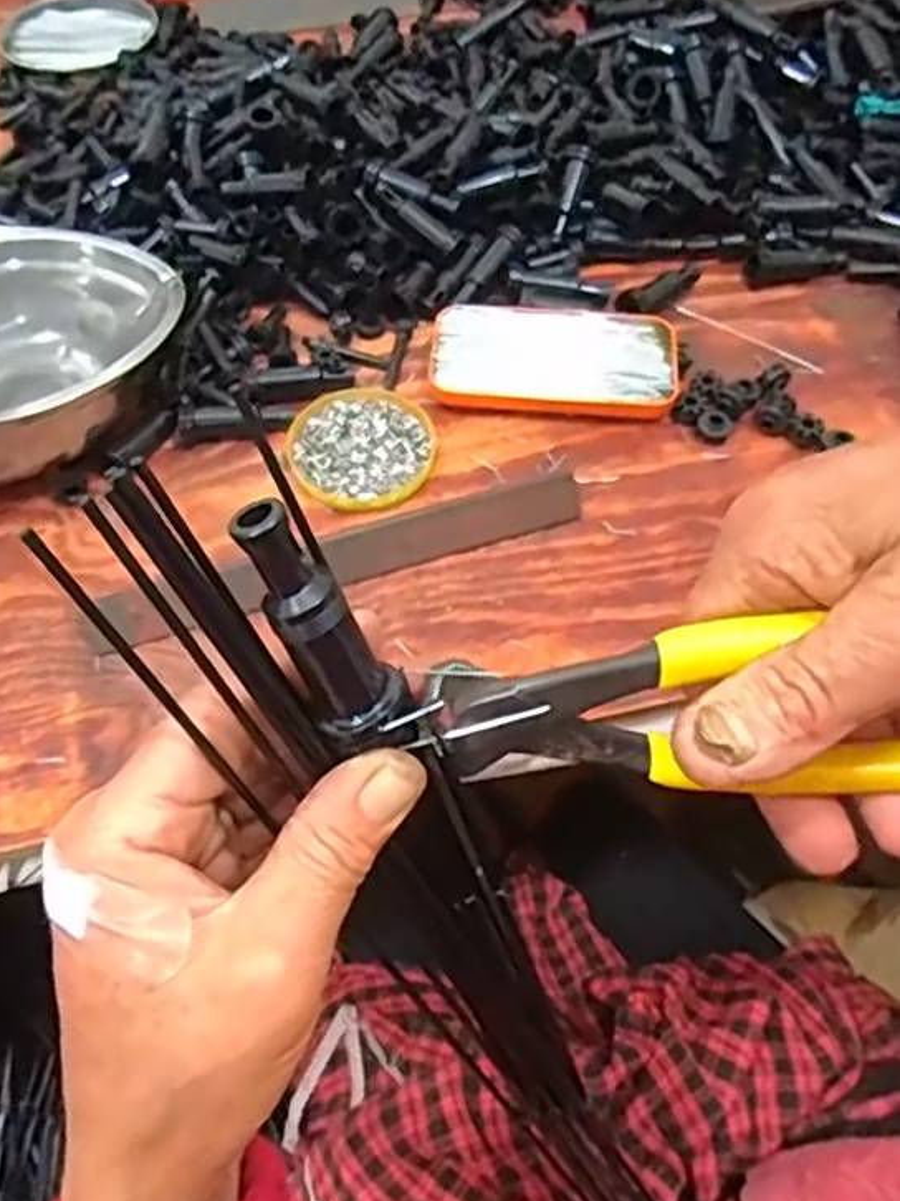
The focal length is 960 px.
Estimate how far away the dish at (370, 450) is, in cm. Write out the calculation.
Endpoints: (284, 447), (437, 447)
True span: about 8.8 cm
Span in pixels = 437 - 284 = 153 px
Depth = focal length * true span / span in pixels = 960 * 8.8 / 153 = 55.2 cm
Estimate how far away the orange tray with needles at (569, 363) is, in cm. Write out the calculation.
Endpoints: (428, 358), (679, 374)
True span: about 15.1 cm
Span in pixels = sqrt((679 - 428)^2 + (374 - 358)^2) = 252 px
Depth = focal length * true span / span in pixels = 960 * 15.1 / 252 = 57.5 cm
